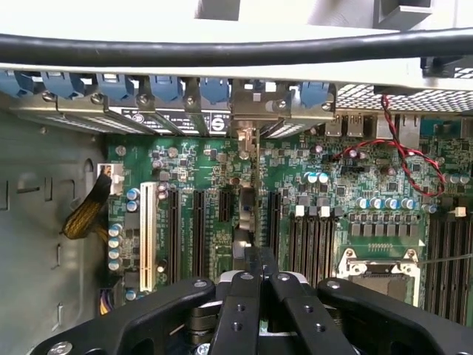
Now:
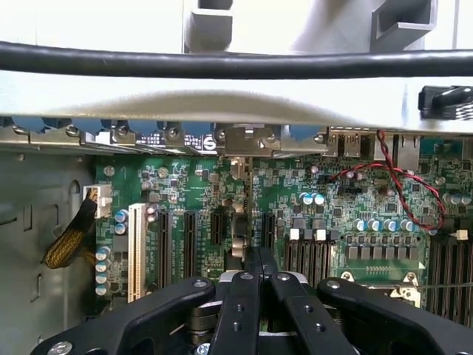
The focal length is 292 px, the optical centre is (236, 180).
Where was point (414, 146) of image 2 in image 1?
[414, 125]
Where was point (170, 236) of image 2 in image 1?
[179, 213]
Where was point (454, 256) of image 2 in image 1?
[453, 232]
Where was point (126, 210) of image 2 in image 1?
[138, 188]
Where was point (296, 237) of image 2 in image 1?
[301, 214]
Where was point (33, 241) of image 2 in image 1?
[52, 212]
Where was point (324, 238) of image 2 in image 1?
[328, 215]
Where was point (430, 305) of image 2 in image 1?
[429, 280]
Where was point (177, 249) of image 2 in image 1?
[186, 227]
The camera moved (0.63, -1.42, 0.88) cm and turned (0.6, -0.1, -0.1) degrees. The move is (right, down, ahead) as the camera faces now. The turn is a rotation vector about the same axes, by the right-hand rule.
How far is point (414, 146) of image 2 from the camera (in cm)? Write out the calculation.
Same point in image 1: (414, 125)
Lens distortion: small
With the camera's turn undone = (414, 125) rotated by (-0.6, 0.1, 0.1) degrees = (414, 128)
Disparity in y = 128 - 146 = -18 px
Pixels from centre = 128 - 180 = -52 px
Depth = (focal length · move down - pixels from centre · move ahead) / disparity = (292 · (-1.42) - (-52) · 0.88) / (-18) = (-414.64 - (-45.76)) / (-18) = -368.88 / (-18) = 20.5 cm
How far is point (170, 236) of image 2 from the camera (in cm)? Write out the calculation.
Same point in image 1: (179, 213)
Lens distortion: small
With the camera's turn undone = (179, 213) rotated by (-0.6, 0.1, 0.1) degrees = (179, 216)
Disparity in y = 216 - 236 = -20 px
Pixels from centre = 216 - 180 = 36 px
Depth = (focal length · move down - pixels from centre · move ahead) / disparity = (292 · (-1.42) - 36 · 0.88) / (-20) = (-414.64 - 31.68) / (-20) = -446.32 / (-20) = 22.3 cm
